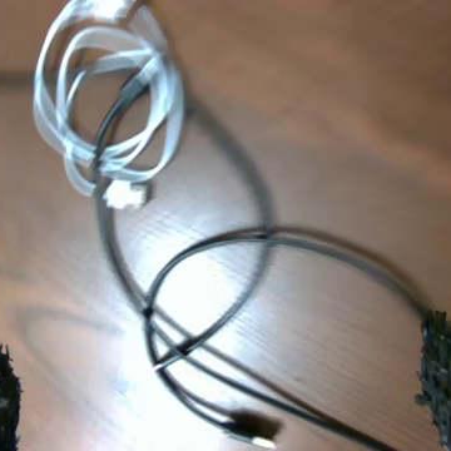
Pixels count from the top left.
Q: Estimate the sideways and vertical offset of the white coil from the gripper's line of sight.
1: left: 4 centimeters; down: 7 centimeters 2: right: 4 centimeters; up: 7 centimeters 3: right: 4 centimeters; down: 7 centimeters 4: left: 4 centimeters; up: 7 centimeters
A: 4: left: 4 centimeters; up: 7 centimeters
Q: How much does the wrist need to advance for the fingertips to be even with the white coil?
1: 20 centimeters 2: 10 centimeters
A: 1: 20 centimeters
